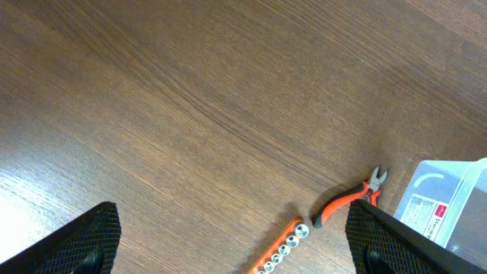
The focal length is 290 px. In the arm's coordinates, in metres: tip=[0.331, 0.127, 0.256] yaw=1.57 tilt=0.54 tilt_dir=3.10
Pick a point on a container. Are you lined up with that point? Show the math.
Container: pixel (460, 203)
Going straight down, the gripper lands at: (230, 159)
Error right in the image ≈ 0.212 m
Error up in the image ≈ -0.033 m
Image right, in the arm's axes = (cos(yaw), sin(yaw)) = (cos(1.57), sin(1.57)) = (0.001, 1.000)
Image up, in the arm's axes = (-sin(yaw), cos(yaw)) = (-1.000, 0.001)
Move = error right * image right + error up * image up = 0.212 * (0.001, 1.000) + (-0.033) * (-1.000, 0.001) = (0.033, 0.212) m
Goal = tip + move = (0.331, 0.127) + (0.033, 0.212) = (0.364, 0.339) m
Length of the move = sqrt(0.033^2 + 0.212^2) = 0.215 m
Lined up (within 0.02 m)? 0.215 >= 0.02, so no
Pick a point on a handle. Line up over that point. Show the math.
Handle: pixel (337, 203)
Going straight down, the gripper lands at: (230, 159)
Error right in the image ≈ 0.130 m
Error up in the image ≈ -0.053 m
Image right, in the arm's axes = (cos(yaw), sin(yaw)) = (cos(1.57), sin(1.57)) = (0.001, 1.000)
Image up, in the arm's axes = (-sin(yaw), cos(yaw)) = (-1.000, 0.001)
Move = error right * image right + error up * image up = 0.130 * (0.001, 1.000) + (-0.053) * (-1.000, 0.001) = (0.053, 0.130) m
Goal = tip + move = (0.331, 0.127) + (0.053, 0.130) = (0.384, 0.257) m
Length of the move = sqrt(0.053^2 + 0.130^2) = 0.140 m
Lined up before moving (within 0.02 m)? 0.140 >= 0.02, so no
